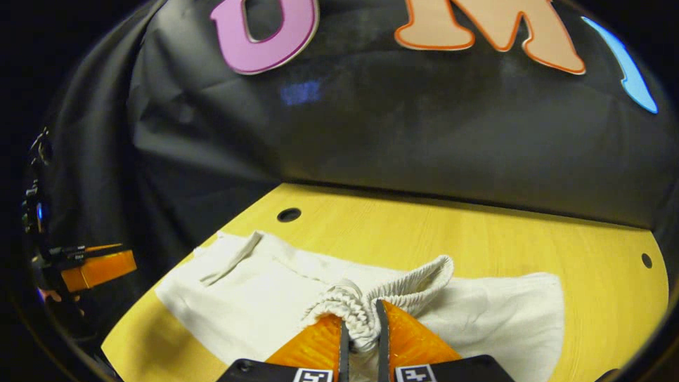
* **sensor-to-spot at pixel [384, 111] distance:** 39 centimeters
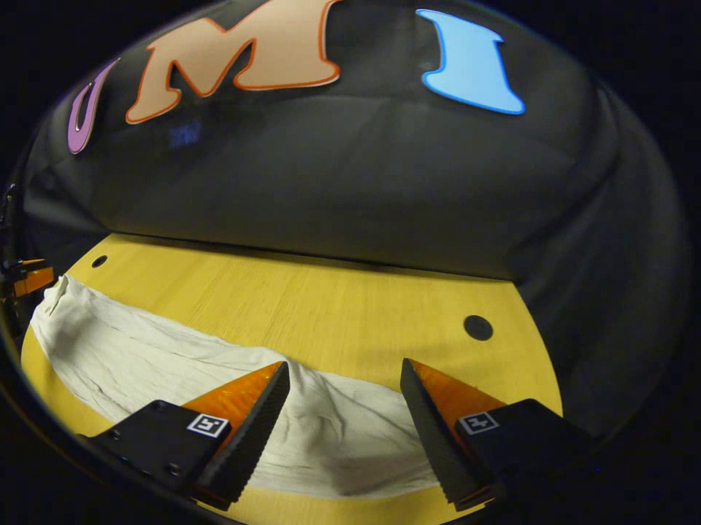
* **sensor-to-spot at pixel [475, 112] distance:** 21 centimeters
